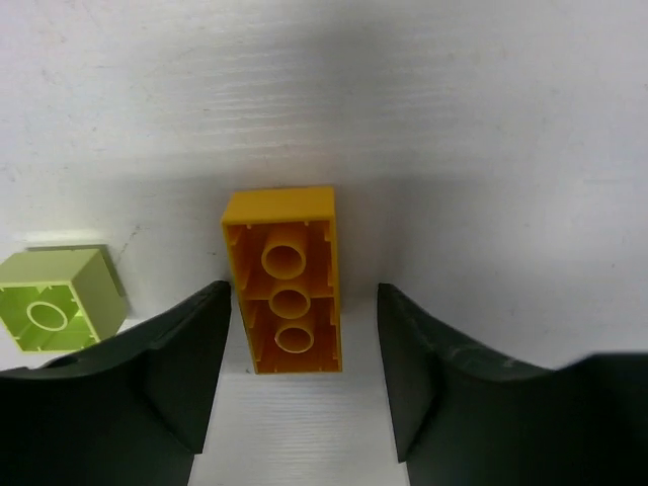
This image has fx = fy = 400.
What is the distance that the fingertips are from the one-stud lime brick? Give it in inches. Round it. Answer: Looks like 3 inches.
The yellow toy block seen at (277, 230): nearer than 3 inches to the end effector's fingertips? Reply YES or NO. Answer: YES.
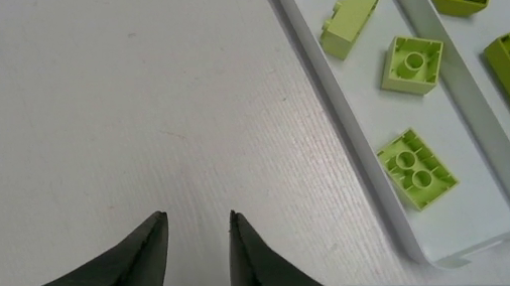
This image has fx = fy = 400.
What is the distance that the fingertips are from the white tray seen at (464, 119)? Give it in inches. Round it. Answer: Looks like 9 inches.
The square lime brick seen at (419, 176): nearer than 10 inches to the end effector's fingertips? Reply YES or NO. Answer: YES.
